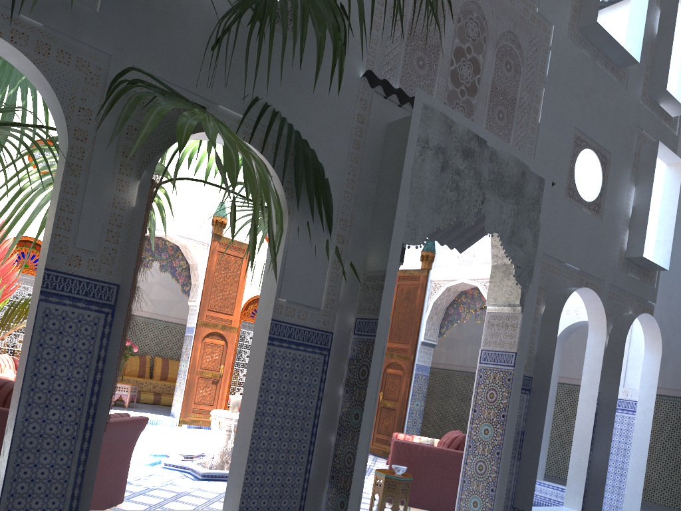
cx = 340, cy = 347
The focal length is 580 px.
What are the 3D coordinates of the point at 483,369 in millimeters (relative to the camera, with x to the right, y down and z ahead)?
(931, 143, 3783)

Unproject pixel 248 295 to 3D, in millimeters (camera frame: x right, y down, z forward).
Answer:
(-1253, -705, 7926)

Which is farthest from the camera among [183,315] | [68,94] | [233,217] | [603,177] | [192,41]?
[183,315]

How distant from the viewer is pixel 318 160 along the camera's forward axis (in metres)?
2.95

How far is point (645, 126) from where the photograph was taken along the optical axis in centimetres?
494

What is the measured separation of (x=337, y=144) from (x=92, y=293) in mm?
1456

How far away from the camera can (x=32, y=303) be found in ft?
7.09

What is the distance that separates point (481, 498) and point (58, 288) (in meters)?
2.67

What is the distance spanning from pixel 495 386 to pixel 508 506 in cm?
99

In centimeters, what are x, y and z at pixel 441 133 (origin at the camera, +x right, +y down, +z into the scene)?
(53, -113, 306)

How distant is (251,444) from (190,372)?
15.9 feet

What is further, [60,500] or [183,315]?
[183,315]

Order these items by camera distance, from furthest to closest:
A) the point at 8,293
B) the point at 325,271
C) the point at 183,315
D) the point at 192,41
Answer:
the point at 183,315, the point at 8,293, the point at 325,271, the point at 192,41

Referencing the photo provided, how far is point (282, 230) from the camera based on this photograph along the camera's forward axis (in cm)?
240

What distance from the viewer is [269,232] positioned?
2239 millimetres

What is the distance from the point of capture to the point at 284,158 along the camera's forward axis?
2.84 m

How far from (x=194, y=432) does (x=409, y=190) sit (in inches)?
201

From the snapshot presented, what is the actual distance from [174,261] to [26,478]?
223 inches

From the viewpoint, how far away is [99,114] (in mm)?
2314

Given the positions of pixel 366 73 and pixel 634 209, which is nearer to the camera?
pixel 366 73

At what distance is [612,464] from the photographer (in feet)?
17.4

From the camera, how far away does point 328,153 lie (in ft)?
9.80

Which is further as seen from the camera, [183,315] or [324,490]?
[183,315]
